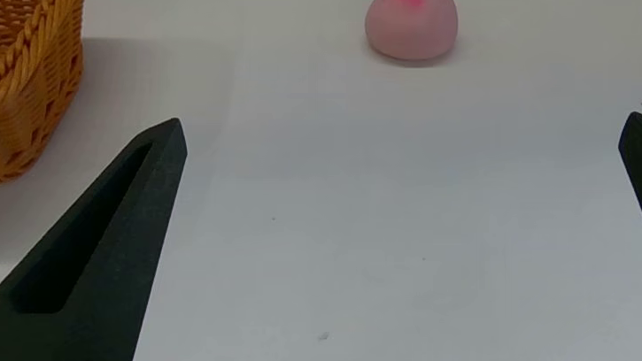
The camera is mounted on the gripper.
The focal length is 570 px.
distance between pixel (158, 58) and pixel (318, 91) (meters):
0.118
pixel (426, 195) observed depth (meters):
0.310
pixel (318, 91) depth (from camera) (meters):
0.370
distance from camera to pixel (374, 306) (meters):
0.269
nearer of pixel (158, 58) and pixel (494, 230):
pixel (494, 230)
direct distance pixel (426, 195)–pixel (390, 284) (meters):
0.059
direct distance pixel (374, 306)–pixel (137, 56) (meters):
0.250
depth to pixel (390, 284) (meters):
0.276
